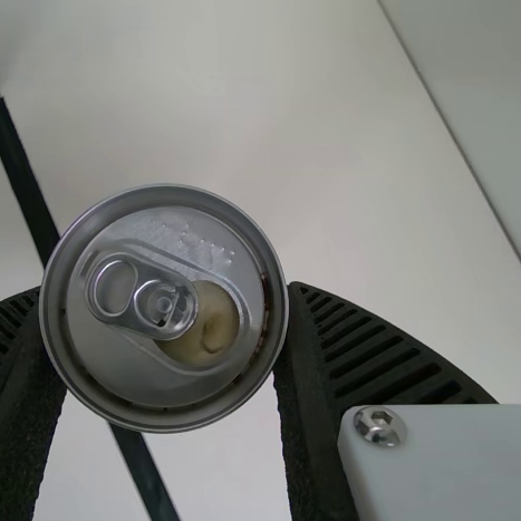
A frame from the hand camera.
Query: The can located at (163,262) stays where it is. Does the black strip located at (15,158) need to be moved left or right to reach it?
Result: right
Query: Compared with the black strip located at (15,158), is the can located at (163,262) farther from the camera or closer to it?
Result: closer
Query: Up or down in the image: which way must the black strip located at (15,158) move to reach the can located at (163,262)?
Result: down
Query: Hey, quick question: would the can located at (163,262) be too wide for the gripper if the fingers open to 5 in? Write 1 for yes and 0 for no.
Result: 0
